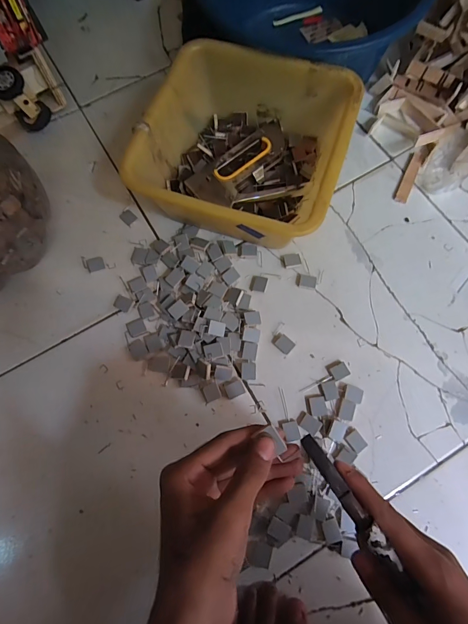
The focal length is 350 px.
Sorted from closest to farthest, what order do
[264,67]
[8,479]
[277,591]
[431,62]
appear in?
[277,591] < [8,479] < [264,67] < [431,62]

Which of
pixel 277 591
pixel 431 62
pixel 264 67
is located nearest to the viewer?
pixel 277 591

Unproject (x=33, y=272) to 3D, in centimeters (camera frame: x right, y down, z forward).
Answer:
(-30.7, -6.0, 53.5)

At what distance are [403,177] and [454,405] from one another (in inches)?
14.09

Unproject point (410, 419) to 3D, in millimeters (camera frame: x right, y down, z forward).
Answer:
(232, 141, 459)

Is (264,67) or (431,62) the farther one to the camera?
(431,62)

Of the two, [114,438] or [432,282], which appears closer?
[114,438]

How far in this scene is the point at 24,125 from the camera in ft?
2.000

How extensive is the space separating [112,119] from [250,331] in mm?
468

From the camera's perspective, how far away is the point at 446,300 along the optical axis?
506 millimetres

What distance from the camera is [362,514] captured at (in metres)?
0.265

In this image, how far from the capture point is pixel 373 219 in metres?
0.548

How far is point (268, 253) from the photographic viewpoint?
532 millimetres

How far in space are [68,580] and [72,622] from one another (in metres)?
0.041

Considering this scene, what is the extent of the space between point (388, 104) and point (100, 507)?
759 mm

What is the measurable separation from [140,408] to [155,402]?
22 millimetres

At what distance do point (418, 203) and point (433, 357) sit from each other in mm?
243

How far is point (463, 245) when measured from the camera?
0.527 meters

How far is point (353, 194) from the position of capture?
0.560 m

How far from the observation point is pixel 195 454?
0.265 meters

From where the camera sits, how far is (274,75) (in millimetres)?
516

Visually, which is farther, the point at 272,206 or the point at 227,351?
the point at 272,206

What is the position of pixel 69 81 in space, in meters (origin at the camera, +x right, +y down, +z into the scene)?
(-0.309, -0.432, 0.656)
